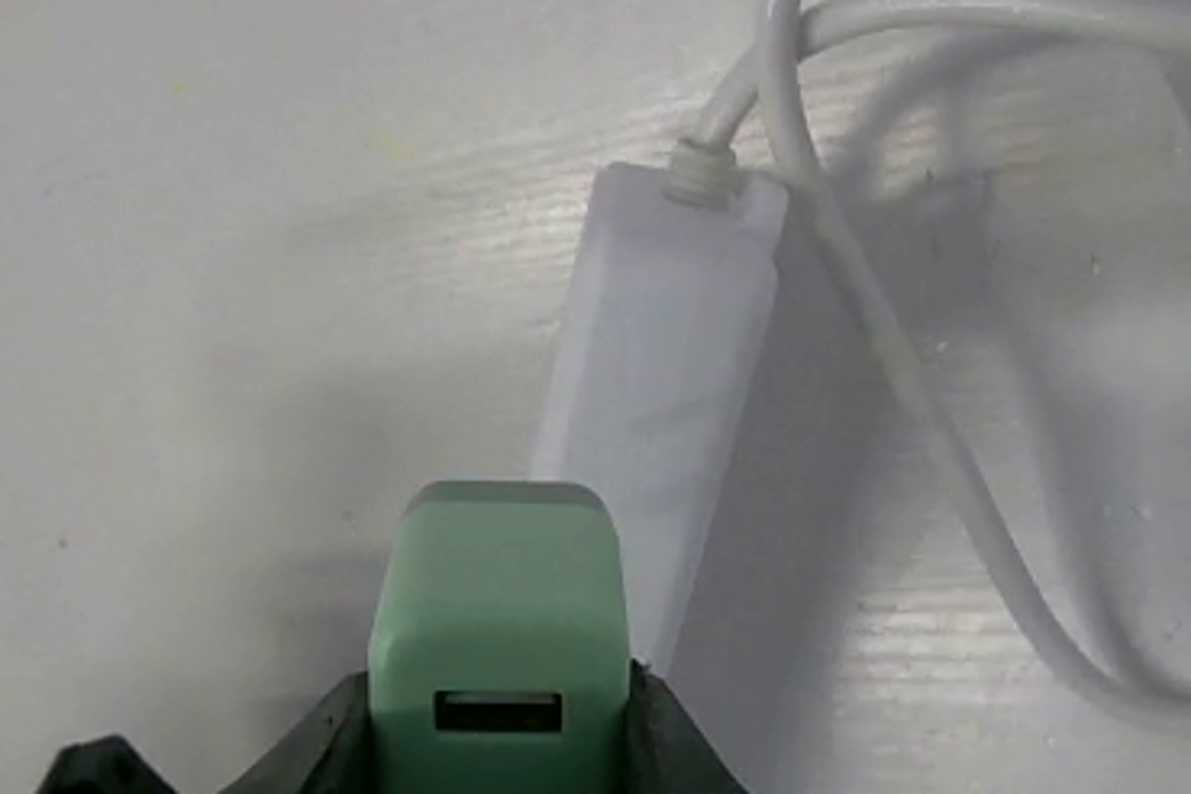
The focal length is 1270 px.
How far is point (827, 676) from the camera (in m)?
0.272
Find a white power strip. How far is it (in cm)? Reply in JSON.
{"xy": [669, 305], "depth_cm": 21.1}
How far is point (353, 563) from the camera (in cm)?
33.9
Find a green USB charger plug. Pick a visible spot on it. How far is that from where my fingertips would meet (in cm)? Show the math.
Where the fingertips would meet: at (503, 700), depth ≈ 14.9 cm
Green USB charger plug: at (505, 627), depth ≈ 12.7 cm
Ahead = object depth - fingertip depth = 12.7 - 14.9 = -2.2 cm
Right of the fingertips ≈ 0.1 cm
Down from the fingertips ≈ -1.0 cm
Total distance = sqrt(ahead^2 + right^2 + down^2) = sqrt((-2.2)^2 + 0.1^2 + (-1.0)^2) = 2.4 cm
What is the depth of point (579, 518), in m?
0.145
